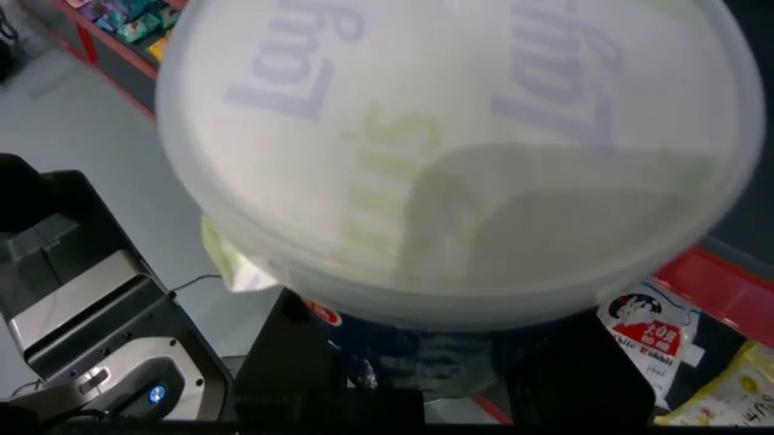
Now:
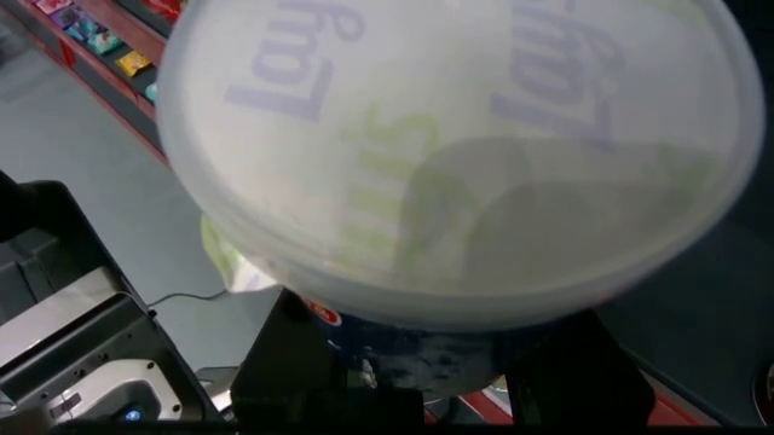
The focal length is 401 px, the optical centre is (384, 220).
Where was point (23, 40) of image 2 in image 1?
[45, 40]
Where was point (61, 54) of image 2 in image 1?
[84, 52]
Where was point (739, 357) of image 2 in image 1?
out of view
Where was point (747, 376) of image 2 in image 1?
out of view
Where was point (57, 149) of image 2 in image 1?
[85, 142]
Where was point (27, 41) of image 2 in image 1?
[49, 41]
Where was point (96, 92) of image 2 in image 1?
[119, 86]
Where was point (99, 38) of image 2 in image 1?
[129, 27]
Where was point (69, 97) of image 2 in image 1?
[93, 92]
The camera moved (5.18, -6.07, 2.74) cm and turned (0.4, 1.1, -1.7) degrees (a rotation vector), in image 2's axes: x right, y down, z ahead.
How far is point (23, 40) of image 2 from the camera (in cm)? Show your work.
In image 1: (45, 40)
Lens distortion: small
Without the rotation = (45, 40) rotated by (-0.4, -1.1, 1.7) degrees = (38, 30)
Parallax in x = 38 - 23 = 15 px
Pixels from centre = 38 - 384 = -346 px
Depth = (focal length * move right - pixels from centre * move ahead) / parallax = (401 * 5.18 - (-346) * 2.74) / 15 = (2077.18 - (-948.04)) / 15 = 3025.22 / 15 = 201.7 cm
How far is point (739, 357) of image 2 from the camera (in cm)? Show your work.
In image 1: out of view, so can't triangulate
Depth by eye ≈ 24.5 cm
